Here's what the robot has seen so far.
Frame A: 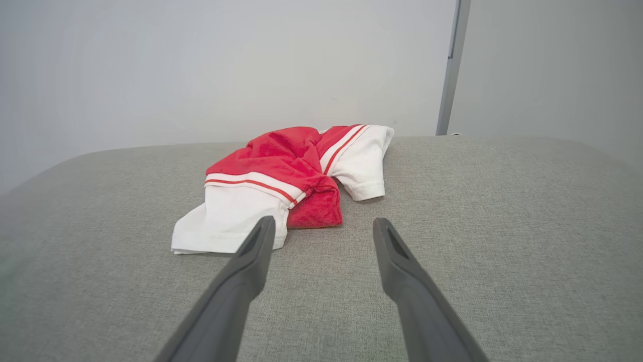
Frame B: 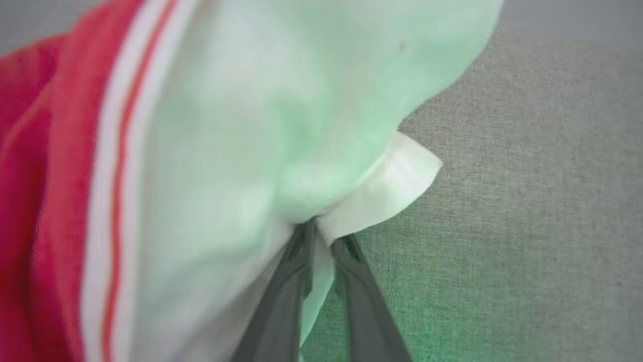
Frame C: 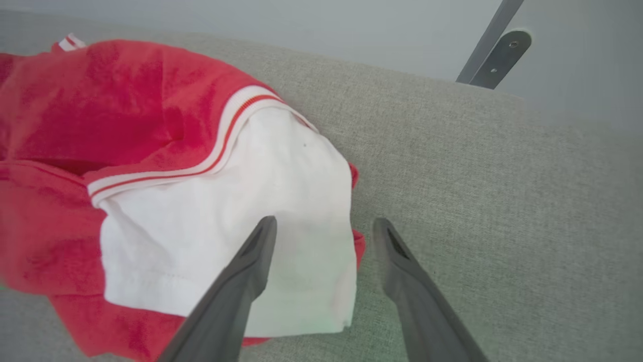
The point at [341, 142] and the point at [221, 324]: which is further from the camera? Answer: the point at [341, 142]
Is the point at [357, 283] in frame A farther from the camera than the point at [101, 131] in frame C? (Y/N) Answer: Y
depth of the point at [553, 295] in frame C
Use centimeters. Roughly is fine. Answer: 14 cm
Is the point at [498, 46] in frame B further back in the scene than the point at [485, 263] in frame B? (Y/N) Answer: Y
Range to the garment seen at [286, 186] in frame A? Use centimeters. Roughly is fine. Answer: 23 cm
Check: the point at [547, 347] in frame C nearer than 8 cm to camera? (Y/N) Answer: N
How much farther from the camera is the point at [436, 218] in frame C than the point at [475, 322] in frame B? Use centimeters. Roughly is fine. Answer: 6 cm
